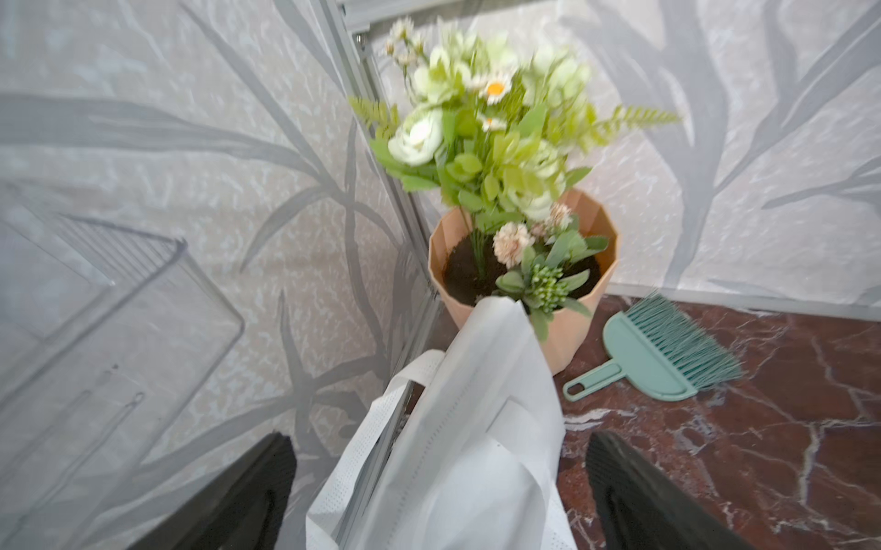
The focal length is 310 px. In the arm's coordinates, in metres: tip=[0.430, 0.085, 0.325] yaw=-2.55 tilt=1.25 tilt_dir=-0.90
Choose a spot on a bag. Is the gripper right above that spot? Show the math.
Bag: pixel (466, 486)
Going straight down, the gripper lands at: (506, 549)
Gap right in the image ≈ -0.008 m
Gap up in the image ≈ 0.013 m
Image right, in the arm's axes = (cos(yaw), sin(yaw)) = (cos(-2.55), sin(-2.55)) = (-0.830, -0.558)
Image up, in the arm's axes = (-sin(yaw), cos(yaw)) = (0.558, -0.830)
Move = gap right × image right + gap up × image up = -0.008 × (-0.830, -0.558) + 0.013 × (0.558, -0.830) = (0.014, -0.006) m
Goal = tip + move = (0.430, 0.085) + (0.014, -0.006) = (0.444, 0.079) m
Length of the move = √(0.014² + (-0.006)²) = 0.015 m
Lined up (within 0.02 m)? 0.015 < 0.02, so yes
